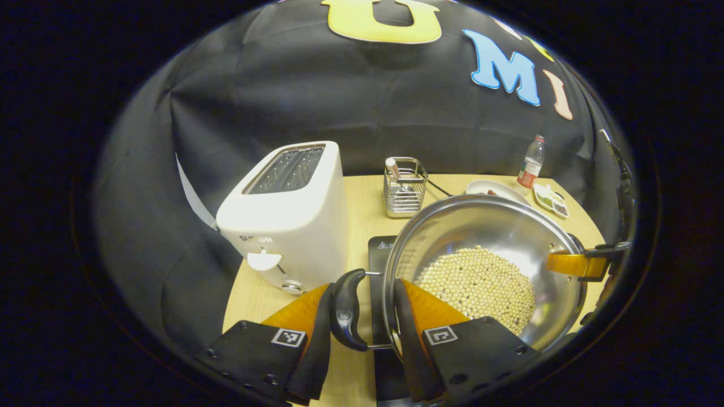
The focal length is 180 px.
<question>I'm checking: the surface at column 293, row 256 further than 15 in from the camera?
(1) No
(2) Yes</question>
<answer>1</answer>
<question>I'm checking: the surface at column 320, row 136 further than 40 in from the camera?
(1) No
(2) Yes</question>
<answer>1</answer>
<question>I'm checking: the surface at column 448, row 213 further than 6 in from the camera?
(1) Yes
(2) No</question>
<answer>1</answer>
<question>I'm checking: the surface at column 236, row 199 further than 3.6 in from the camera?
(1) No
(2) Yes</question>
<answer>2</answer>
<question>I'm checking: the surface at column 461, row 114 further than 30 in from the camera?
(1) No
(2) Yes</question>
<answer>1</answer>
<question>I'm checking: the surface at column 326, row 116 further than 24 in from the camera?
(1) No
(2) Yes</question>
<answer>1</answer>
